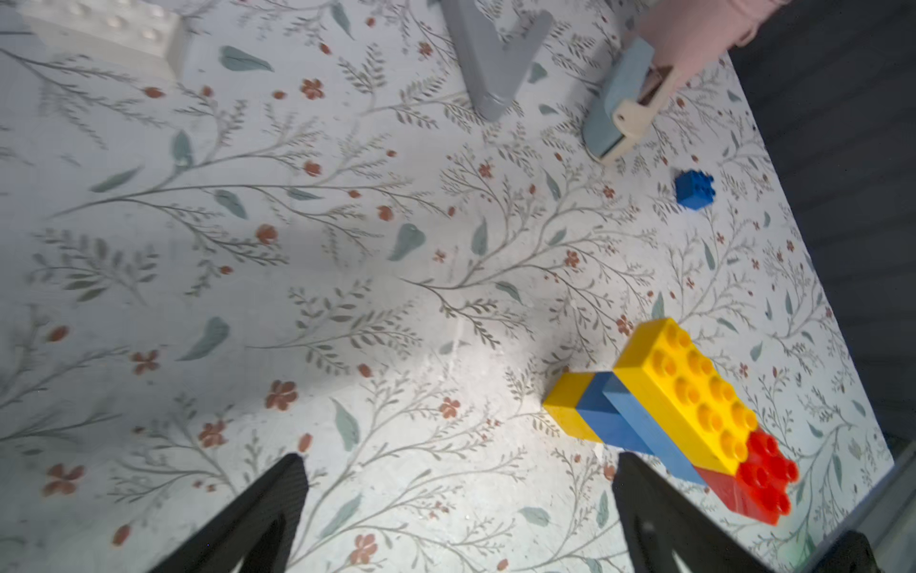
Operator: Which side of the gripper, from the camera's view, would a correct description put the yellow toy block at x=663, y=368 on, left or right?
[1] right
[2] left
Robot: [1] right
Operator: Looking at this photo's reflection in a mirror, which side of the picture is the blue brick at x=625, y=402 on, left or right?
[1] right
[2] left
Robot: [2] left
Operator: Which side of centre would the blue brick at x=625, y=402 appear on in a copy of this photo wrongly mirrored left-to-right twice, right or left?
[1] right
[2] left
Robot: [1] right
